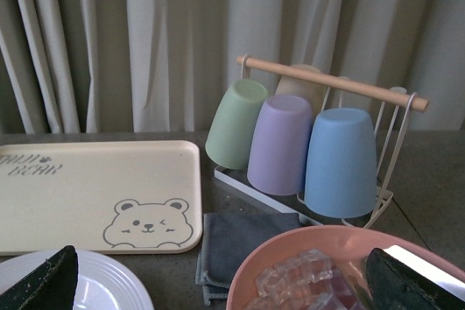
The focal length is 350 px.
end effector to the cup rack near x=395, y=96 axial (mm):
289
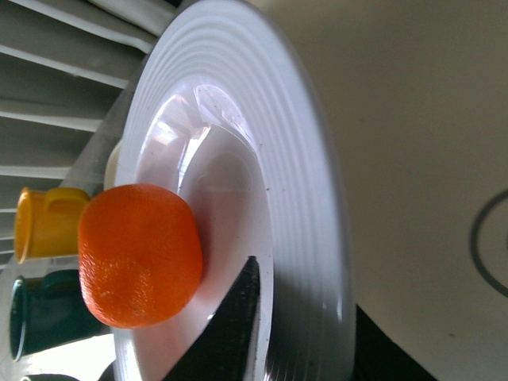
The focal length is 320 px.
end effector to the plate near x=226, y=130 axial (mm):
71
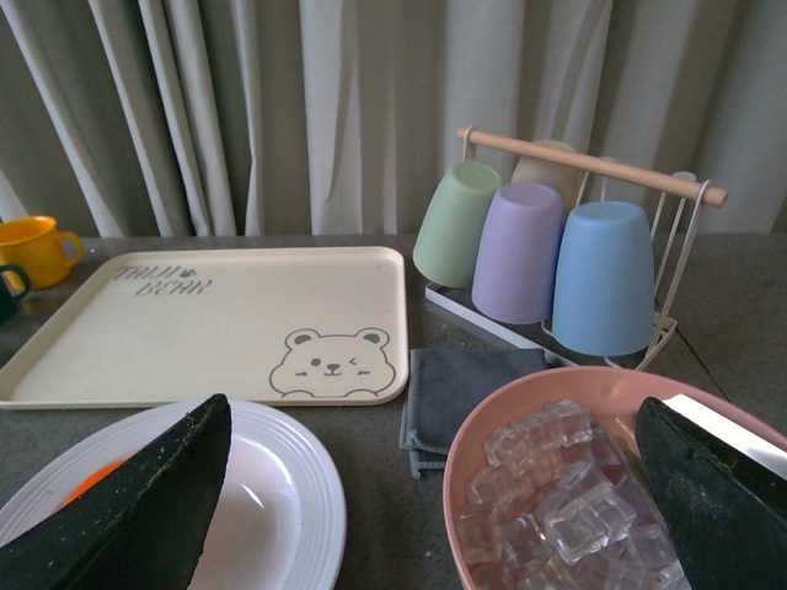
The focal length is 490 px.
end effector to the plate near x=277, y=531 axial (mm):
122
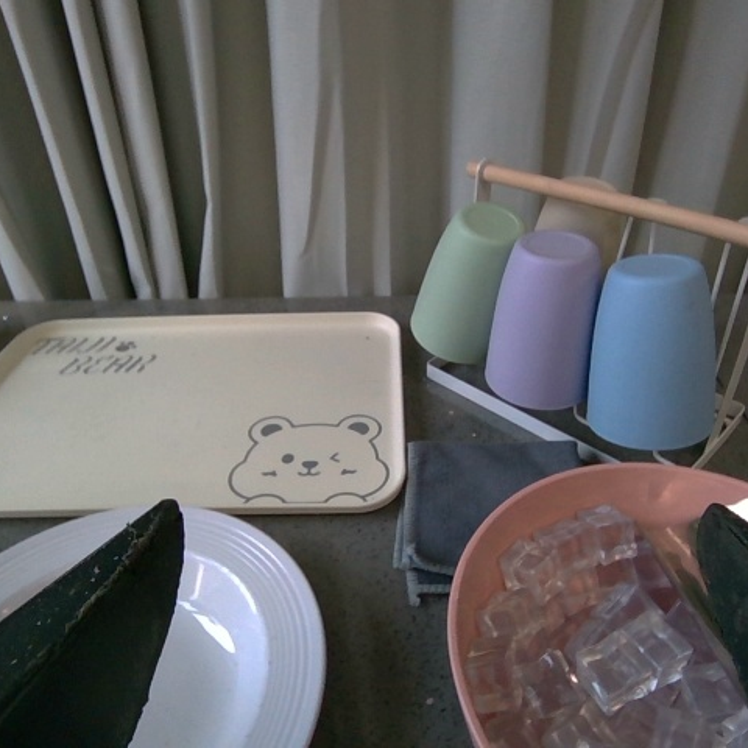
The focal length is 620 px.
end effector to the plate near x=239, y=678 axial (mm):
119
